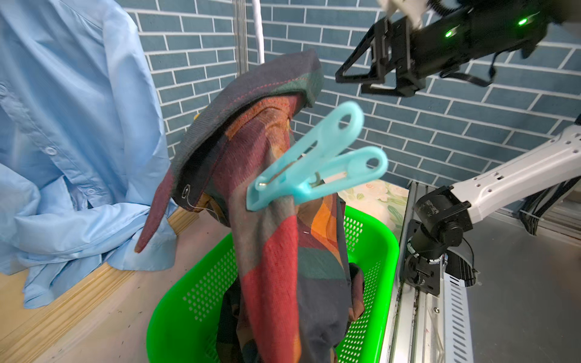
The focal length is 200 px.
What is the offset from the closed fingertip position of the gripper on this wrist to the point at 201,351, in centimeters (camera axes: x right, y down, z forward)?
(-12.3, 17.0, 21.0)

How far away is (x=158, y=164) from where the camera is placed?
333 mm

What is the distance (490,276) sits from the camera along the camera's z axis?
444 mm

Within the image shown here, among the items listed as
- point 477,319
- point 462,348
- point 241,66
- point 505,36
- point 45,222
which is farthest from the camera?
point 241,66

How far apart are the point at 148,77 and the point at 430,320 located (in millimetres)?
577

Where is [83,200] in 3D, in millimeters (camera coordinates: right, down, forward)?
(-368, 10, 373)

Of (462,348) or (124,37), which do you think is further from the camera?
(462,348)

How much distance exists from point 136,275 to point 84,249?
0.090 metres

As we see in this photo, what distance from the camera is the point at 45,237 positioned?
11.94 inches

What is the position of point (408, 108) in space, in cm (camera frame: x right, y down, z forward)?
(37.7, -24.2, 61.4)

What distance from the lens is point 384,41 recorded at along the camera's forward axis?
251mm

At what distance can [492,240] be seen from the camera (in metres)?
0.525

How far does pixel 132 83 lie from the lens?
262mm

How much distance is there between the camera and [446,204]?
37.6 centimetres

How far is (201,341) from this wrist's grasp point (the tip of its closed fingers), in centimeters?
29.9

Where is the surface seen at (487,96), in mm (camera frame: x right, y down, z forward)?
(519, -236, 520)

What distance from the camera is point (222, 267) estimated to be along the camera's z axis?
0.336m

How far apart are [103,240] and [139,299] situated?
0.364ft

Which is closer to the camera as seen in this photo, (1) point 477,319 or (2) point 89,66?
(2) point 89,66

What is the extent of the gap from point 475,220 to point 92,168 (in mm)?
692

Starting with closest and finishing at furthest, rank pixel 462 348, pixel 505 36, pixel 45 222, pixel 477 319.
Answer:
pixel 505 36, pixel 45 222, pixel 462 348, pixel 477 319

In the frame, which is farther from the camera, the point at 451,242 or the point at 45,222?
the point at 451,242

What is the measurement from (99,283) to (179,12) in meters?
0.667

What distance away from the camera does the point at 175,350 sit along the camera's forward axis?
10.00 inches

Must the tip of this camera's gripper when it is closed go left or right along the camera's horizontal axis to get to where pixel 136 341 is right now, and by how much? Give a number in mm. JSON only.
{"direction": "left", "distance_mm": 225}

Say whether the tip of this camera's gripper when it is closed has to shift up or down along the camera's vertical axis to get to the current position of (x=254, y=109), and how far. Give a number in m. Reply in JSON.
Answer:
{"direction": "up", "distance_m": 0.096}

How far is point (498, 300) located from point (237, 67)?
102.0 cm
